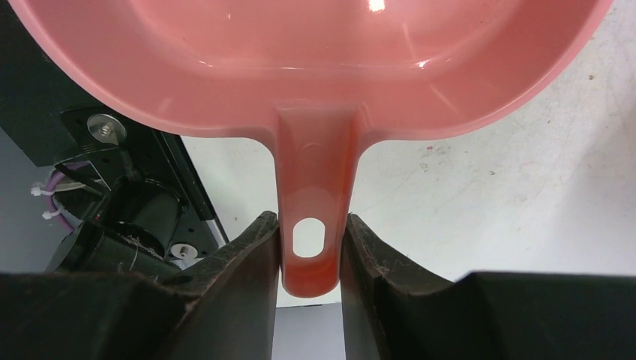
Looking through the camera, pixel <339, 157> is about 10.1 centimetres away.
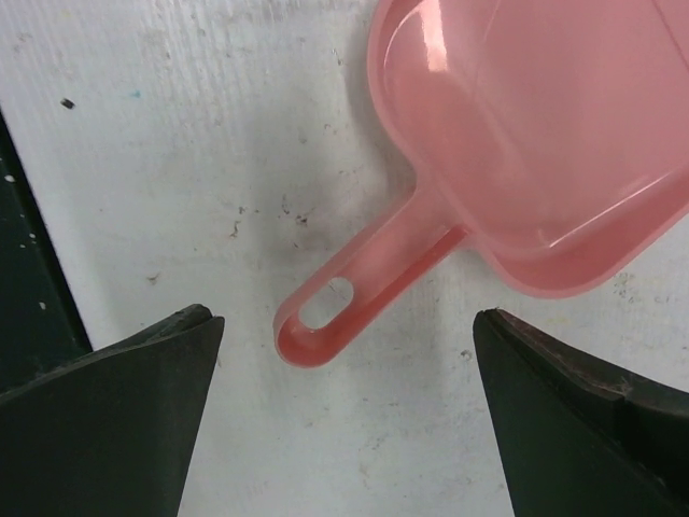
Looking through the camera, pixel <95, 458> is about 8.0 centimetres away.
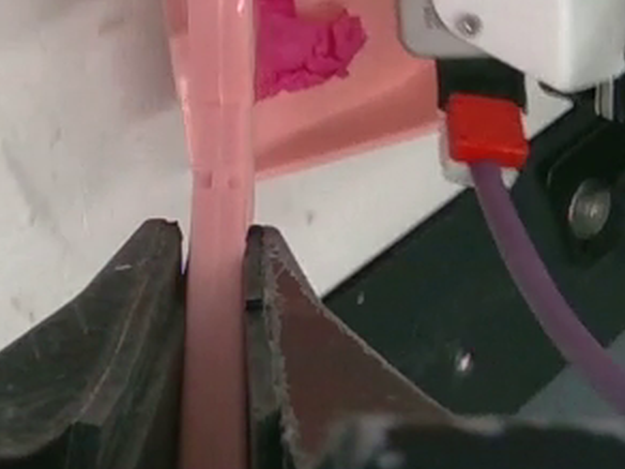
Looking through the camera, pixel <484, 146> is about 23.0 centimetres away.
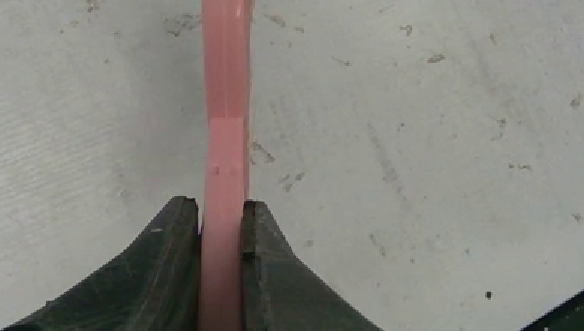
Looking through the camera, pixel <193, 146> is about 32.6 centimetres away.
